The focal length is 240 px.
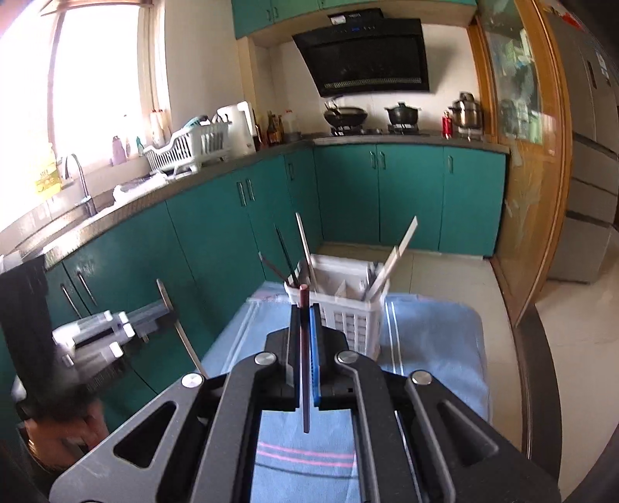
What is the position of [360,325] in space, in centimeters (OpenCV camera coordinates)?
(7.7, 10.4, 31.9)

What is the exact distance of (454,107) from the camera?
1.195 meters

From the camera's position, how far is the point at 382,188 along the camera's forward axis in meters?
1.423

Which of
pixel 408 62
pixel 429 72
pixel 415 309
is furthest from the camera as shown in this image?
pixel 429 72

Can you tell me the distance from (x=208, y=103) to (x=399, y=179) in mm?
1323

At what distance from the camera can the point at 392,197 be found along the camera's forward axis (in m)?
1.428

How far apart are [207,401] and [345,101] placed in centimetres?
206.5

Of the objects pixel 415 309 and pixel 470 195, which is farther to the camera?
pixel 470 195

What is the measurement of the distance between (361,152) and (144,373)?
5.093ft

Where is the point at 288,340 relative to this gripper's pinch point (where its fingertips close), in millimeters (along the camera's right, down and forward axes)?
(-8, 0, -36)

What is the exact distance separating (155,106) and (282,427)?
61.46 inches

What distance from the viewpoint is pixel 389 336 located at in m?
0.415

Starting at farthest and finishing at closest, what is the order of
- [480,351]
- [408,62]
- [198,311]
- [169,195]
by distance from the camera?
[408,62], [198,311], [169,195], [480,351]

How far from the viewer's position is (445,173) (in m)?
1.193

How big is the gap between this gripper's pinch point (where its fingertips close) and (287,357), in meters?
0.046

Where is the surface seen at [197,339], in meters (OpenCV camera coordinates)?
(-0.400, 0.325, 0.773)

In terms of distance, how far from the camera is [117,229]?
1.580 ft

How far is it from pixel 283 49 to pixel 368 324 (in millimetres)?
2310

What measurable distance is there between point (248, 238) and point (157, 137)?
0.825m

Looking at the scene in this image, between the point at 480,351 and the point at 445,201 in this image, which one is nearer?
the point at 480,351

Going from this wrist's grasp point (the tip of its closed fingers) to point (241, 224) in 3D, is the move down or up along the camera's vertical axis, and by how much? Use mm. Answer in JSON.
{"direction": "up", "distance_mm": 147}

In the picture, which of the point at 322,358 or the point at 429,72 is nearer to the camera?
the point at 322,358

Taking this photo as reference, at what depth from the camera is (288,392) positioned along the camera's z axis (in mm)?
67

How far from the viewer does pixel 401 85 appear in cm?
136.0

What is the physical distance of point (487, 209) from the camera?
3.814ft

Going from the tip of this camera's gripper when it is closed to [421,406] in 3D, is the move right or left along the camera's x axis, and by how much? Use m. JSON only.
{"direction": "right", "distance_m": 0.032}

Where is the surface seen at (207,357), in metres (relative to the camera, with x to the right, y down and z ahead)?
(-0.204, 0.219, 0.428)
